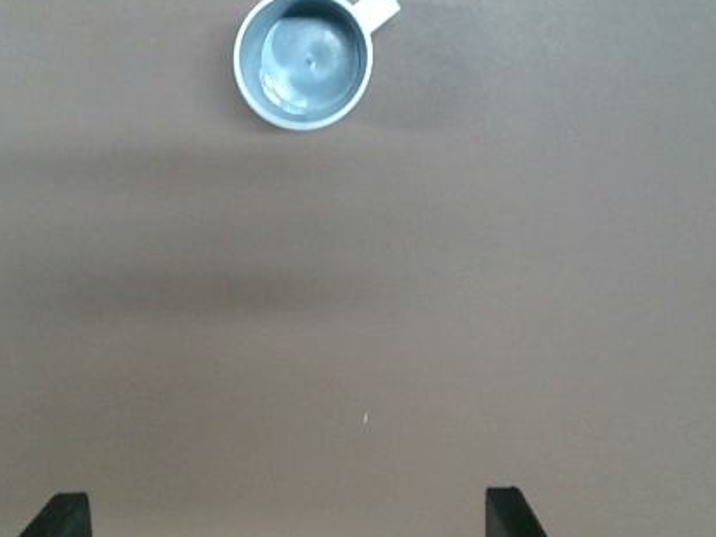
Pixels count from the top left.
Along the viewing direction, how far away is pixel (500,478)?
59.6 cm
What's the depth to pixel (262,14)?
41.8 cm
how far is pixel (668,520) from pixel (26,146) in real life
63.1 cm
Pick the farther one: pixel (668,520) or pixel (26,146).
pixel (668,520)
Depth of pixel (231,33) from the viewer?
48.7 cm
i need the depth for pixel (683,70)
49.7 cm
